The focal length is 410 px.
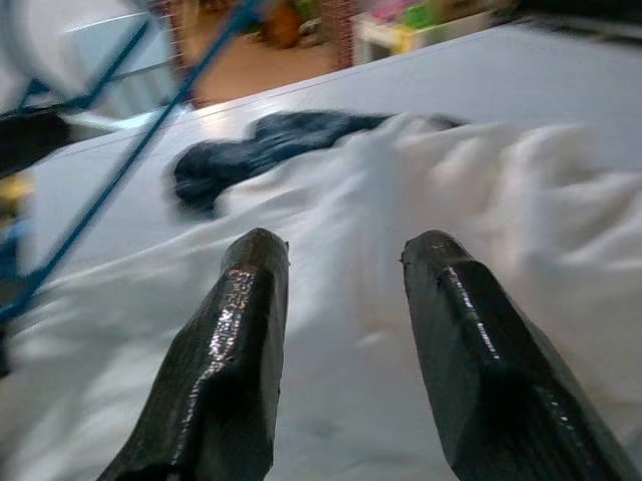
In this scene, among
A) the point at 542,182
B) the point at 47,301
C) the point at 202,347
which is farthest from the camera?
the point at 47,301

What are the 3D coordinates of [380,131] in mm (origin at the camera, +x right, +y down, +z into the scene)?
(38, -65, 247)

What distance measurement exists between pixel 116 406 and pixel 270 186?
0.162 m

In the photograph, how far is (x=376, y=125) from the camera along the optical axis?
1.047ft

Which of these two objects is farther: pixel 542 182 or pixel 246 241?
pixel 542 182

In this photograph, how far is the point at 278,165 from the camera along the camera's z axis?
0.993 ft

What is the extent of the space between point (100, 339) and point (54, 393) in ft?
0.119

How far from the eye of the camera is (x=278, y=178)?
29.0 cm

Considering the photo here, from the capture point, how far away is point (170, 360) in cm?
6.2

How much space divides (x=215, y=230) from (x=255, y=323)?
0.689ft

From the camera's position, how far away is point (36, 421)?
0.716 feet

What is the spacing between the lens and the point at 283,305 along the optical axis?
0.263 feet

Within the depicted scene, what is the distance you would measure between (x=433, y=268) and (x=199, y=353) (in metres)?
0.045

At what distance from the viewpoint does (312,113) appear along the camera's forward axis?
35.8 cm

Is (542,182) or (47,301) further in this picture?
(47,301)

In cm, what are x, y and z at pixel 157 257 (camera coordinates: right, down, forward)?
(-10.6, 1.2, 26.9)

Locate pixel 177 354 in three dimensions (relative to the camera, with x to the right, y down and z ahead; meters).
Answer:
(-0.022, 0.018, 0.062)

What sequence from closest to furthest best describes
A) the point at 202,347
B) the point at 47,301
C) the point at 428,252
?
the point at 202,347, the point at 428,252, the point at 47,301

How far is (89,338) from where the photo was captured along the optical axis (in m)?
0.252

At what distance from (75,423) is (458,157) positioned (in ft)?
0.833

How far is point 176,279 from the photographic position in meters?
0.264

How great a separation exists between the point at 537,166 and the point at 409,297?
0.163 meters

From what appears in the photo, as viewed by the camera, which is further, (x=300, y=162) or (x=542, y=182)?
(x=300, y=162)
